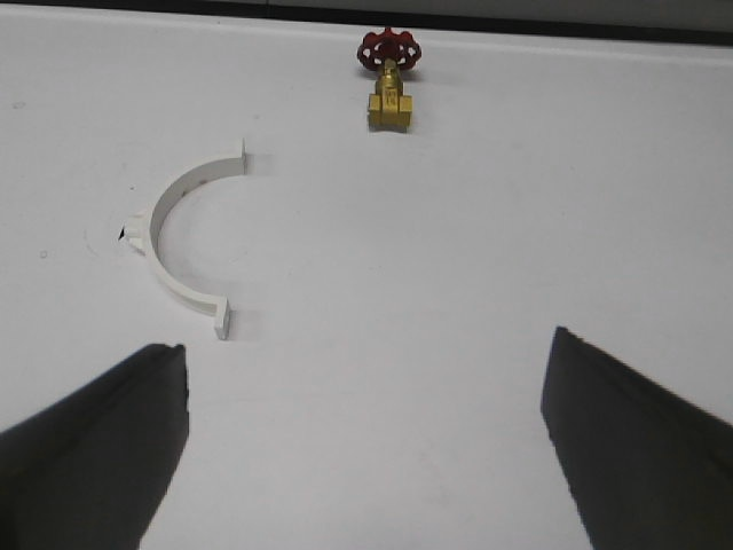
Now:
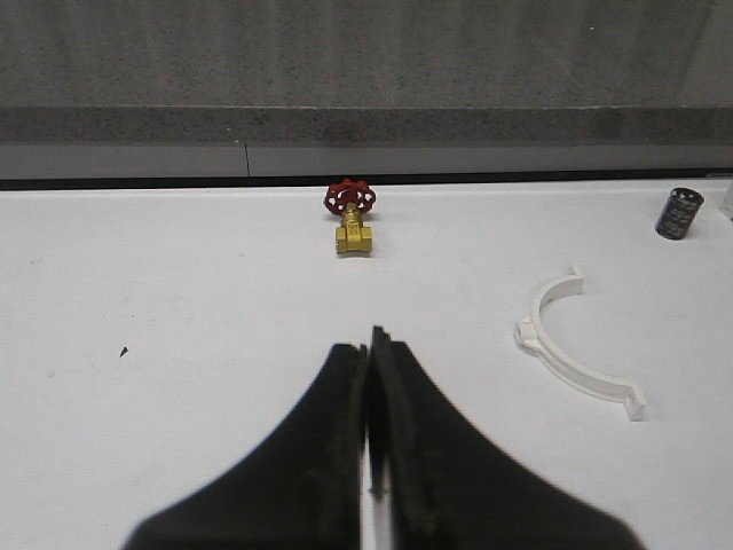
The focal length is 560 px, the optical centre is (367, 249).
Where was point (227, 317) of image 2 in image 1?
[238, 200]
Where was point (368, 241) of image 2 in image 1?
[406, 115]
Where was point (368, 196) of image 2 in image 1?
[411, 51]
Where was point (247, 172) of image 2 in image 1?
[266, 0]
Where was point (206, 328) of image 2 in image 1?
[215, 211]
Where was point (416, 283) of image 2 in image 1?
[457, 173]
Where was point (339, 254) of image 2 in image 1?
[371, 127]
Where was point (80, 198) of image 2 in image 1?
[66, 20]
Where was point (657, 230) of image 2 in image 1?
out of view
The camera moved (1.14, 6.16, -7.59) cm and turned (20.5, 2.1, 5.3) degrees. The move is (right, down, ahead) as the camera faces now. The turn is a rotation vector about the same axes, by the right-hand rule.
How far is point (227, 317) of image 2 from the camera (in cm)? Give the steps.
In image 1: (238, 200)
Lens distortion: small
Without the rotation = (238, 200) rotated by (-20.5, -2.1, -5.3) degrees = (216, 419)
Disparity in y = 419 - 317 = 102 px
Pixels from centre = 419 - 249 = 170 px
Depth = (focal length * move down - pixels from centre * move ahead) / disparity = (560 * 6.16 - 170 * (-7.59)) / 102 = (3449.6 - (-1290.3)) / 102 = 4739.9 / 102 = 46.5 cm
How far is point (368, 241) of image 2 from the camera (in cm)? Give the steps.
In image 1: (406, 115)
Lens distortion: small
Without the rotation = (406, 115) rotated by (-20.5, -2.1, -5.3) degrees = (382, 316)
Disparity in y = 316 - 241 = 75 px
Pixels from centre = 316 - 249 = 67 px
Depth = (focal length * move down - pixels from centre * move ahead) / disparity = (560 * 6.16 - 67 * (-7.59)) / 75 = (3449.6 - (-508.53)) / 75 = 3958.13 / 75 = 52.8 cm
